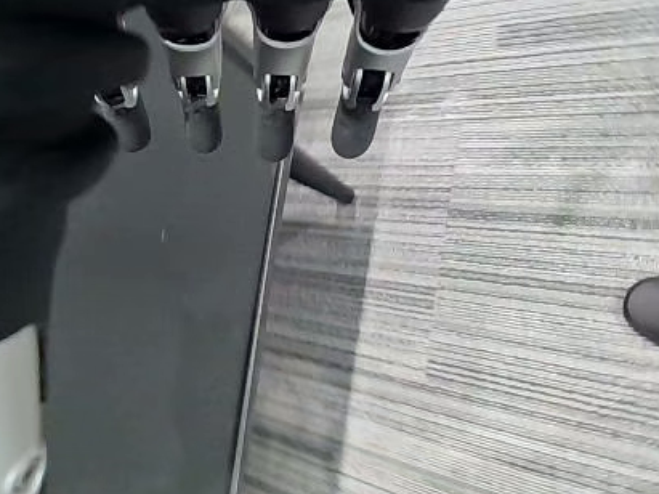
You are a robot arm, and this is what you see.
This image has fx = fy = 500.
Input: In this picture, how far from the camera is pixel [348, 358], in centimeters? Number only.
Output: 63.8
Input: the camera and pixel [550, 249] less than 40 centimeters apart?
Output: no
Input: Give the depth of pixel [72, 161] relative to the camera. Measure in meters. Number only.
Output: 0.058
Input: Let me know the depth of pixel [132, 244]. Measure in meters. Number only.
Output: 0.302
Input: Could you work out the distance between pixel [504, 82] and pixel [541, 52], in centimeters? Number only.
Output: 4.5
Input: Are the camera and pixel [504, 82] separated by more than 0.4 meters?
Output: yes
